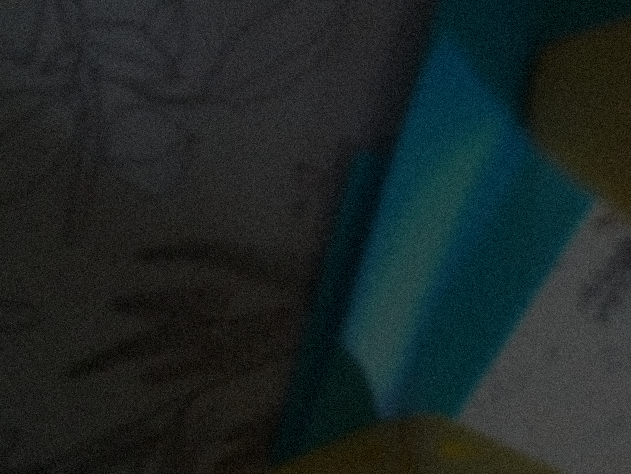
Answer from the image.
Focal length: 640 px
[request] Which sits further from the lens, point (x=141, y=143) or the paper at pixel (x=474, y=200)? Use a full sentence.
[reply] Comparing the paper at pixel (x=474, y=200) with point (x=141, y=143), the object at greater depth is the paper at pixel (x=474, y=200).
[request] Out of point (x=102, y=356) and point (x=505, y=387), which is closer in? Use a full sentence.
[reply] In the comparison between point (x=102, y=356) and point (x=505, y=387), the closer to the camera is point (x=102, y=356).
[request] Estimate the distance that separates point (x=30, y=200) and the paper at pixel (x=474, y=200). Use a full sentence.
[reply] The distance from point (x=30, y=200) to the paper at pixel (x=474, y=200) is 0.056 metres.
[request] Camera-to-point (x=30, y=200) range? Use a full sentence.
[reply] The z-distance from the camera to point (x=30, y=200) is 0.064 metres.
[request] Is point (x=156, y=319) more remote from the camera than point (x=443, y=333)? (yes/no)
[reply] No
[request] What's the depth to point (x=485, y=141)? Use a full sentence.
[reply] The camera is separated from point (x=485, y=141) by 0.088 metres.
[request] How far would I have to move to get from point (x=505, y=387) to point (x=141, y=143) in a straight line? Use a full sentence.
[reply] Point (x=505, y=387) and point (x=141, y=143) are 0.071 metres apart.
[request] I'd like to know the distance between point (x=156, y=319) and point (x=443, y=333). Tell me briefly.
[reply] Straight-line distance, point (x=156, y=319) to point (x=443, y=333): 0.042 metres.
